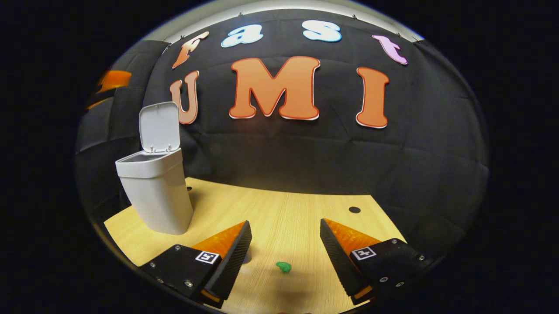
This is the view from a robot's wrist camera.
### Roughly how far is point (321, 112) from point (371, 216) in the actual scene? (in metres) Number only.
0.508

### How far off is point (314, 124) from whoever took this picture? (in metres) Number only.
0.497

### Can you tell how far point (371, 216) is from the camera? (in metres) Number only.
0.437

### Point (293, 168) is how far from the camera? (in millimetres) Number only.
590

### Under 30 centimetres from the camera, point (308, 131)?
no

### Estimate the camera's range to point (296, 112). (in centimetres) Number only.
48.7

